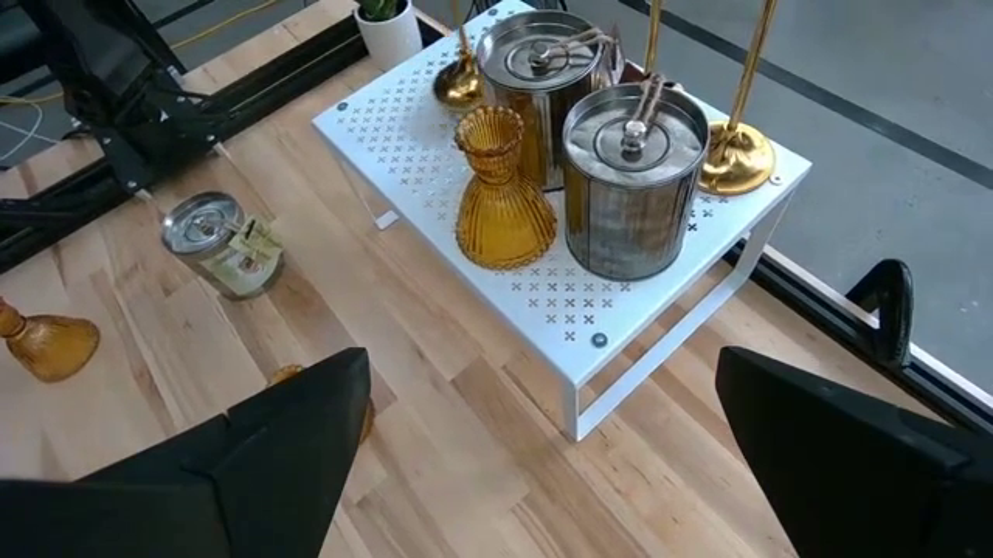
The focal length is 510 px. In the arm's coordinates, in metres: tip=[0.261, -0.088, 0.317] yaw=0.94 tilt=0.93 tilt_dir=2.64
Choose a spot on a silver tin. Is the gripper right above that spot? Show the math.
Silver tin: pixel (629, 192)
Spot straight below the gripper: (591, 530)
Gap right in the image ~ 0.035 m
Gap up in the image ~ 0.126 m
Image right, in the arm's axes = (cos(yaw), sin(yaw)) = (cos(0.94), sin(0.94)) = (0.590, 0.808)
Image up, in the arm's axes = (-sin(yaw), cos(yaw)) = (-0.808, 0.590)
Move = gap right * image right + gap up * image up = 0.035 * (0.590, 0.808) + 0.126 * (-0.808, 0.590) = (-0.081, 0.103) m
Goal = tip + move = (0.261, -0.088) + (-0.081, 0.103) = (0.180, 0.015) m
Length of the move = sqrt((-0.081)**2 + 0.103**2) = 0.131 m
Lined up (within 0.02 m)? 0.131 >= 0.02, so no
